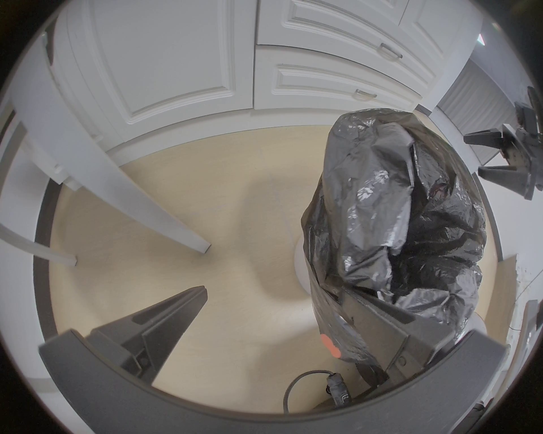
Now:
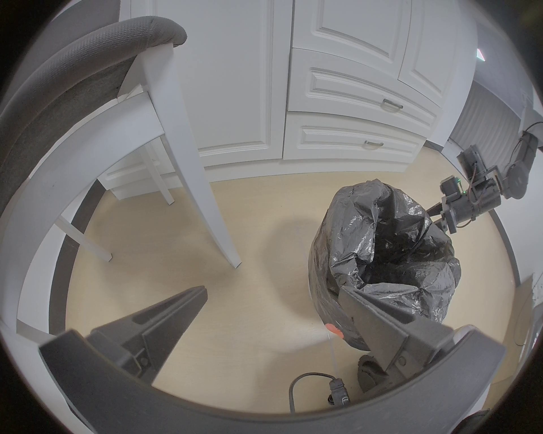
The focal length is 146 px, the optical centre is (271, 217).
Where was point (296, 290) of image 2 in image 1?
[281, 273]
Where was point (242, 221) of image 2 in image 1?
[208, 191]
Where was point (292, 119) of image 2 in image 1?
[264, 55]
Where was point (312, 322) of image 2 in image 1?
[301, 308]
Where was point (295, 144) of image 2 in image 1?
[268, 88]
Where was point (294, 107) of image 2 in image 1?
[266, 39]
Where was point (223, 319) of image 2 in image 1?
[200, 316]
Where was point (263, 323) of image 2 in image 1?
[245, 315]
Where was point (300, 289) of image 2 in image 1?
[285, 270]
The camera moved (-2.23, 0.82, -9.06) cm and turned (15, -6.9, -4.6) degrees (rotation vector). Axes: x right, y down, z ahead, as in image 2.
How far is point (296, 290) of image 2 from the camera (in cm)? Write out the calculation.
In image 1: (281, 273)
Lens distortion: too large to triangulate
Estimated depth ≈ 34.3 cm
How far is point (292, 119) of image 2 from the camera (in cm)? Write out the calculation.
In image 1: (264, 55)
Lens distortion: too large to triangulate
Estimated depth ≈ 40.6 cm
